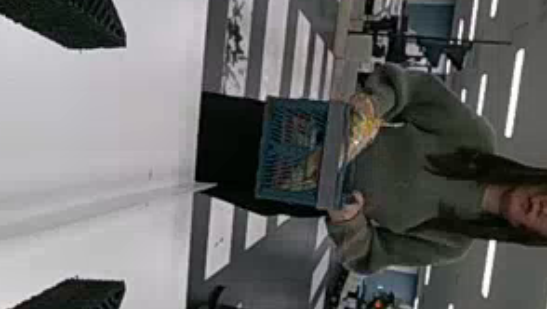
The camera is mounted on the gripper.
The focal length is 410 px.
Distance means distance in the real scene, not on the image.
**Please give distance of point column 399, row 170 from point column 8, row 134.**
~91.2 centimetres

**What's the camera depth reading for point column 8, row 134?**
~37.1 centimetres

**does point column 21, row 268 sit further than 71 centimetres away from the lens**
no

